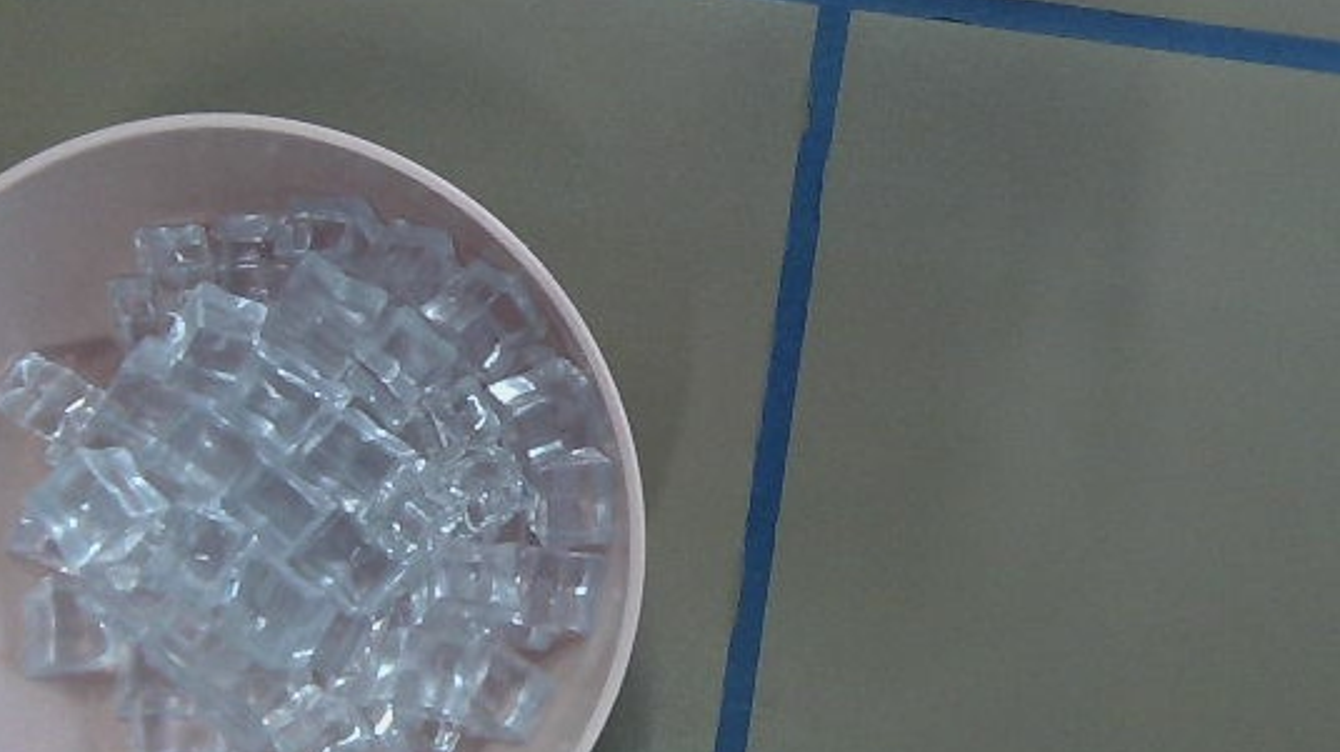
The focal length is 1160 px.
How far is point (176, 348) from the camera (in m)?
0.32
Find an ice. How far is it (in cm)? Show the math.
Position in the image: (63, 635)
Opposite edges: (72, 583), (72, 673)
Size in pixels = 673 − 583 = 90 px
Physical size ≈ 2.5 cm
Distance from the camera = focal length × physical size ÷ size in pixels = 1160 × 2.5 ÷ 90 = 32.2 cm
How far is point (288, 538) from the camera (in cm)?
31.5
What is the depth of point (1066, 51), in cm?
36.4
